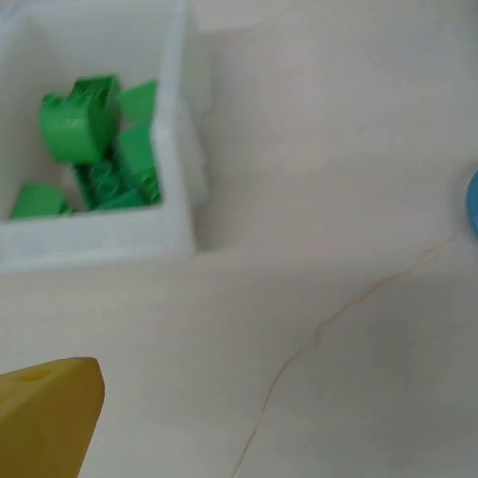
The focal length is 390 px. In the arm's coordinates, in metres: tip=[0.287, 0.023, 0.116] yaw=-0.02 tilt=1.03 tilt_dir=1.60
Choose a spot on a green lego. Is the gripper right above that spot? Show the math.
Green lego: at (38, 199)
Where the gripper would land: (311, 429)
Gap right in the image ≈ -0.155 m
Gap up in the image ≈ 0.116 m
Image right, in the arm's axes = (cos(yaw), sin(yaw)) = (cos(-0.02), sin(-0.02)) = (1.000, -0.020)
Image up, in the arm's axes = (-sin(yaw), cos(yaw)) = (0.020, 1.000)
Move = gap right × image right + gap up × image up = -0.155 × (1.000, -0.020) + 0.116 × (0.020, 1.000) = (-0.153, 0.119) m
Target = tip + move = (0.287, 0.023) + (-0.153, 0.119) = (0.134, 0.142) m
Length of the move = √((-0.153)² + 0.119²) = 0.194 m
Lined up (within 0.02 m)? 0.194 ≥ 0.02, so no
